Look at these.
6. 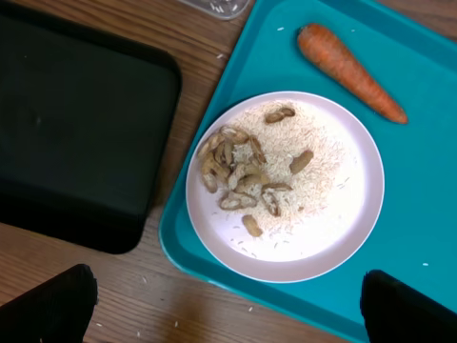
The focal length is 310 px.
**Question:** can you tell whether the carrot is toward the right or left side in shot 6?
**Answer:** right

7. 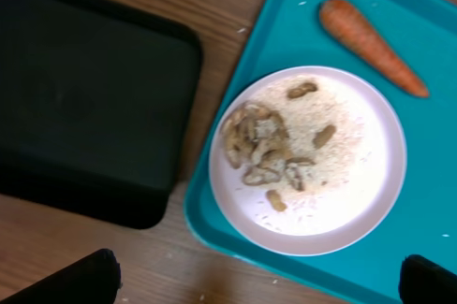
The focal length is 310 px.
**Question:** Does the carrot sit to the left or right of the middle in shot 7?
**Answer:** right

